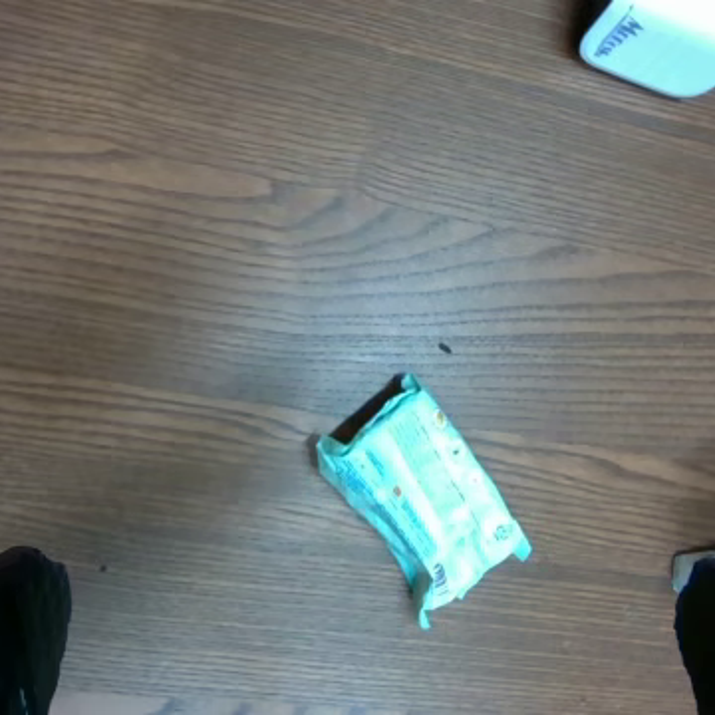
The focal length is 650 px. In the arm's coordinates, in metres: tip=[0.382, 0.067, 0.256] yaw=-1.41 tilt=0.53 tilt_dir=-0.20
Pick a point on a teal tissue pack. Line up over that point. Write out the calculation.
Teal tissue pack: pixel (398, 463)
Going straight down, the gripper lands at: (269, 437)
Gap right in the image ≈ 0.065 m
Gap up in the image ≈ -0.012 m
Image right, in the arm's axes = (cos(yaw), sin(yaw)) = (cos(-1.41), sin(-1.41)) = (0.160, -0.987)
Image up, in the arm's axes = (-sin(yaw), cos(yaw)) = (0.987, 0.160)
Move = gap right · image right + gap up · image up = 0.065 · (0.160, -0.987) + (-0.012) · (0.987, 0.160) = (-0.001, -0.066) m
Target = tip + move = (0.382, 0.067) + (-0.001, -0.066) = (0.381, 0.001) m
Distance to move = √((-0.001)² + (-0.066)²) = 0.066 m
Lined up to begin with (within 0.02 m)? 0.066 ≥ 0.02, so no
